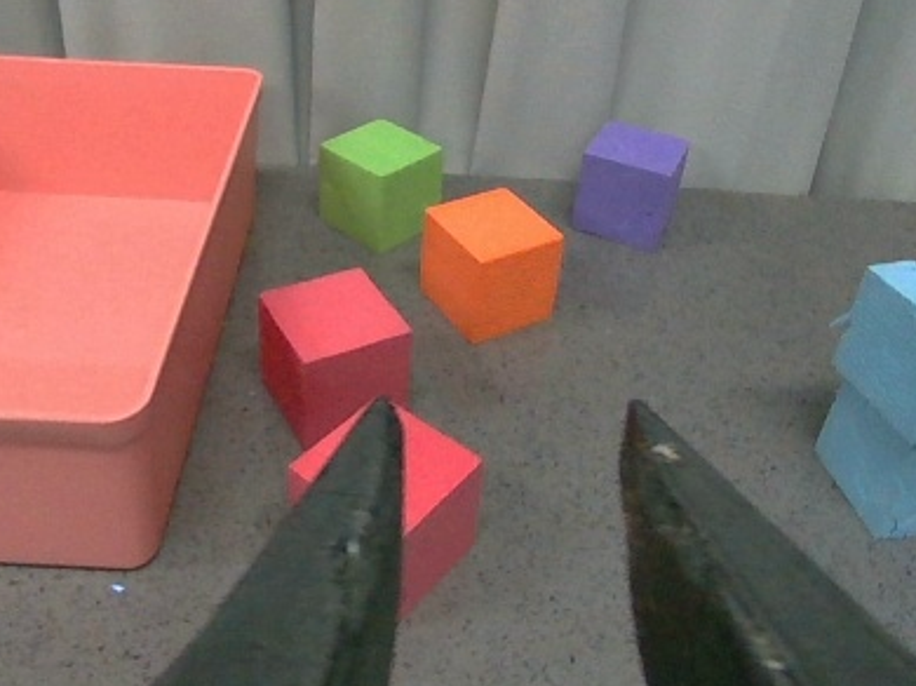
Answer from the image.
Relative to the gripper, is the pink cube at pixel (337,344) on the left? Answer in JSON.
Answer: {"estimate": true}
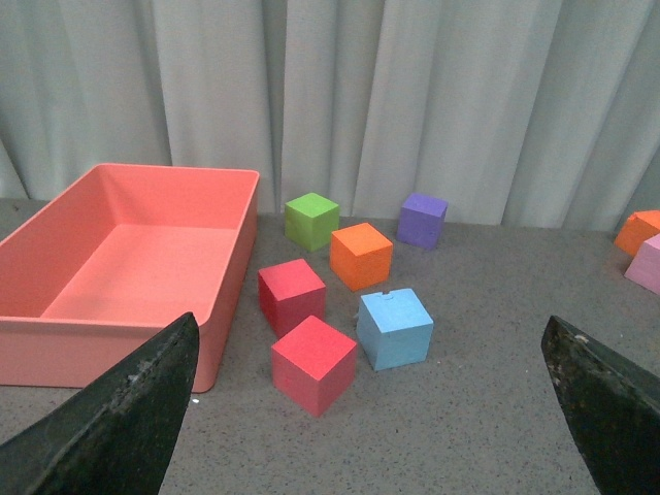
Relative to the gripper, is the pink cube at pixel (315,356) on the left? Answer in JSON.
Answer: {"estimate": true}
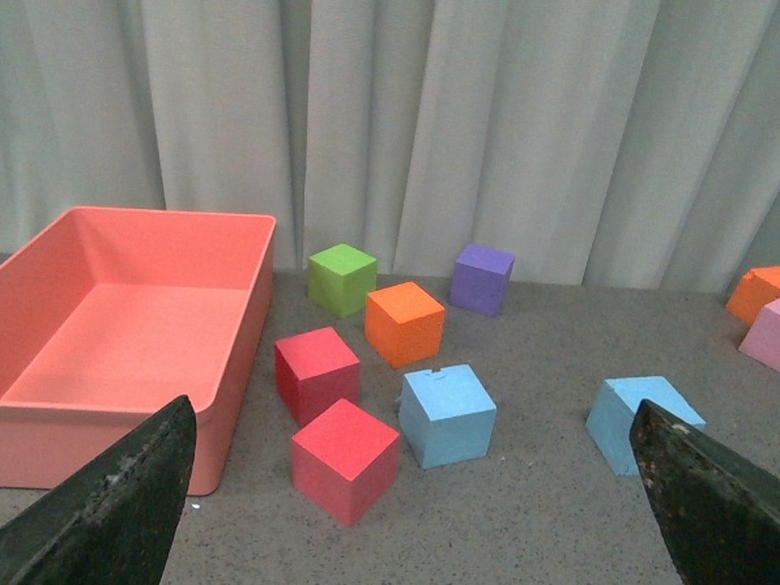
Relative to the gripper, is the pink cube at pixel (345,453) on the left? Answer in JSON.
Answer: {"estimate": true}
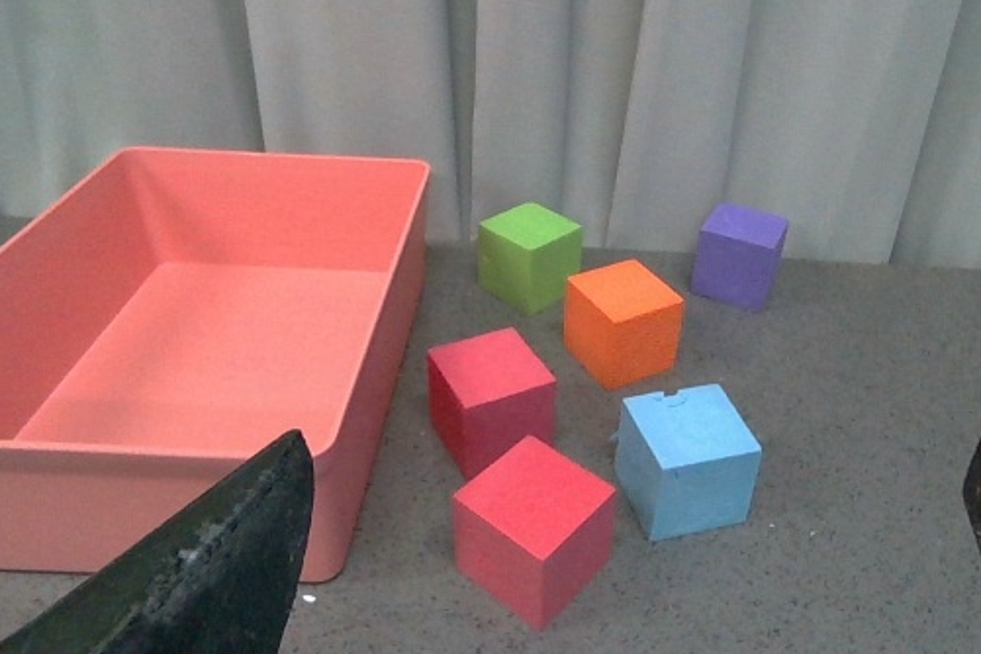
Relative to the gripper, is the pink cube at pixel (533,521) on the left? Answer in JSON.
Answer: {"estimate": true}
